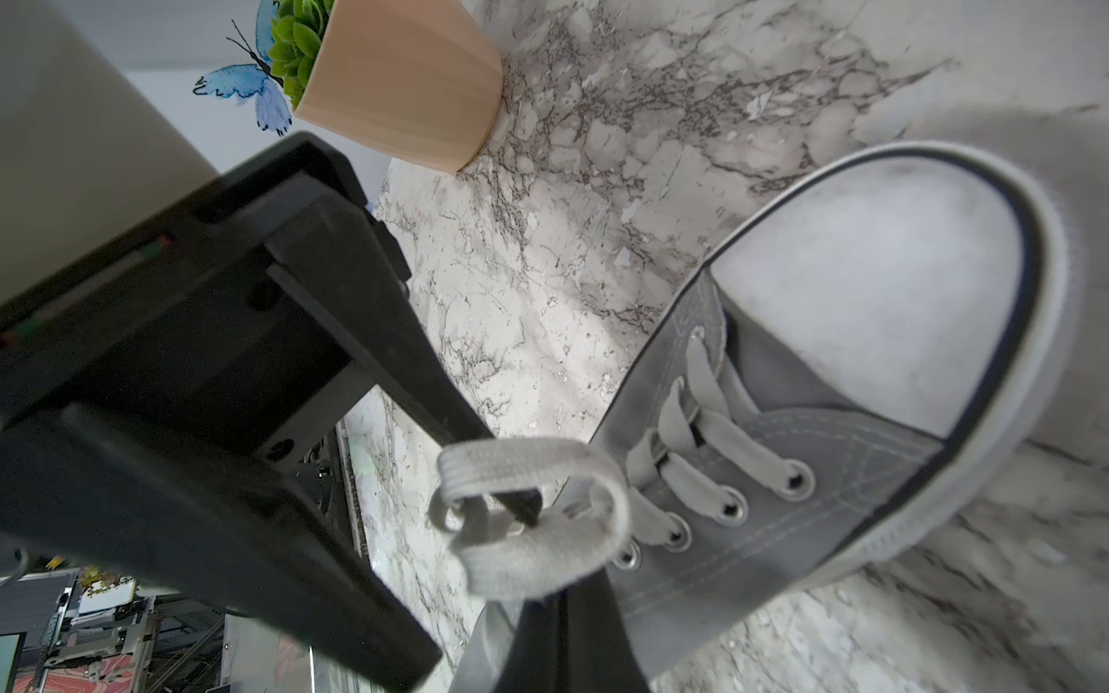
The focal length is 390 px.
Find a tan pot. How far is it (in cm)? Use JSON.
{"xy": [406, 80], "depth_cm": 26.5}
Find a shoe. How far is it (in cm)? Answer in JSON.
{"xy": [841, 381], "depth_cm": 8.8}
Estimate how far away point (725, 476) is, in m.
0.10
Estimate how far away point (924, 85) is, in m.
0.12
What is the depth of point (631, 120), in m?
0.21
